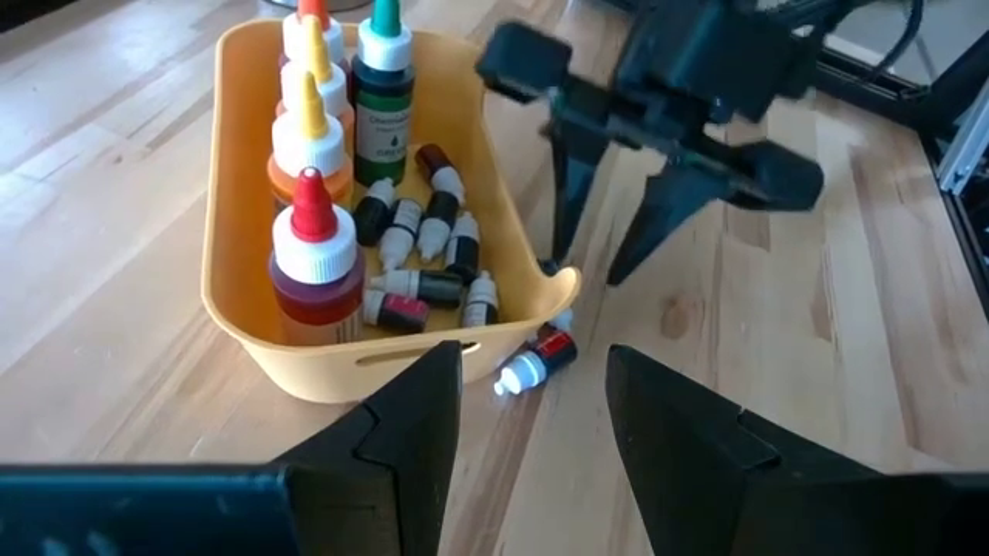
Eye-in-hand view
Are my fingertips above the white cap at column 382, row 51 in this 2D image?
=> No
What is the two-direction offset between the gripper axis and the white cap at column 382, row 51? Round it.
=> Left by 7 cm, up by 8 cm
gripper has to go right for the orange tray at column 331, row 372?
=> No
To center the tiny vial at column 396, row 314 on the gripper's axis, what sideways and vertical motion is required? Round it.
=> Left by 6 cm, down by 4 cm
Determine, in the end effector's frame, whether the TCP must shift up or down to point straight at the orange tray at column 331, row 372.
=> Down
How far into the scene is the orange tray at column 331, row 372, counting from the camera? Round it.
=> ~19 cm
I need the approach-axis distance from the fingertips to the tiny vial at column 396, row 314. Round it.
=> ~13 cm
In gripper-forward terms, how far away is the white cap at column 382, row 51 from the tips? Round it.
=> ~17 cm
